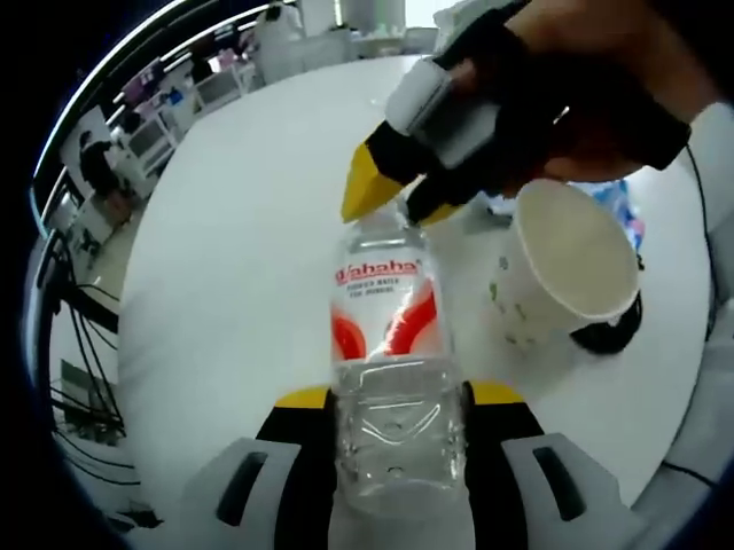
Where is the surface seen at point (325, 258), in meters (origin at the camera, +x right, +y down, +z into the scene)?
(-0.049, -0.017, 0.174)

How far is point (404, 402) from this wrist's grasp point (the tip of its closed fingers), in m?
0.04

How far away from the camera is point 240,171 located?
0.821ft

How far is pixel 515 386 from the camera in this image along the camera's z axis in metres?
0.12

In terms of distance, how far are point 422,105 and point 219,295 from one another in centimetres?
19.2

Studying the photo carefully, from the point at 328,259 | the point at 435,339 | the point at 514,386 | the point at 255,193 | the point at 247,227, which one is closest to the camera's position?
the point at 435,339

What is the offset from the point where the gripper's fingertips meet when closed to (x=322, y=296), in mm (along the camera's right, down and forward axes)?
(-43, -41, 35)

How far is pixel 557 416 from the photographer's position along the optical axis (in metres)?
0.11

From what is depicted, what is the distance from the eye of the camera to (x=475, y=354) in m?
0.14

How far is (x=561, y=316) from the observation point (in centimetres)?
7.3

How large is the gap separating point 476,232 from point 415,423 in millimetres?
147

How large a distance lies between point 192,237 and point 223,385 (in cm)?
17.3

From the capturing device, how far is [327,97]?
363mm

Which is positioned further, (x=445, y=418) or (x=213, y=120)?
(x=213, y=120)

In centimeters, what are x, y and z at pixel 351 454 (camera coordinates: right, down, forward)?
(-1.6, 6.9, 7.9)

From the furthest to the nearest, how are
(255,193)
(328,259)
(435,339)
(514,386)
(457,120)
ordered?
(255,193) > (328,259) > (514,386) > (435,339) > (457,120)

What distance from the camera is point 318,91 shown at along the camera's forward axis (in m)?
0.40

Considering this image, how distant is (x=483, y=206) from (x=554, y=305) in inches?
5.69

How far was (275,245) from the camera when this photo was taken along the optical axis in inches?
7.19

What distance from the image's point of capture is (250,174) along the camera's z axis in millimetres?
241

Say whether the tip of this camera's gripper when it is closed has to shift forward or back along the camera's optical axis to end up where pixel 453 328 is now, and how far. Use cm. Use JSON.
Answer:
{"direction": "forward", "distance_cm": 2.0}

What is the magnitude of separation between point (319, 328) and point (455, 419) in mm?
100

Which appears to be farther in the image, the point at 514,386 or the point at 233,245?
the point at 233,245

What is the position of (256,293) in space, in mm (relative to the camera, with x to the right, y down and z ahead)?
(-101, 9, 162)

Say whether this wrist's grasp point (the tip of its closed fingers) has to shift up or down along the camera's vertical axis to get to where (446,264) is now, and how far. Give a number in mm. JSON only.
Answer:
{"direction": "up", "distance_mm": 63}

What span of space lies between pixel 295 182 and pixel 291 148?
0.284 ft

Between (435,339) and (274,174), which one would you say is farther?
(274,174)
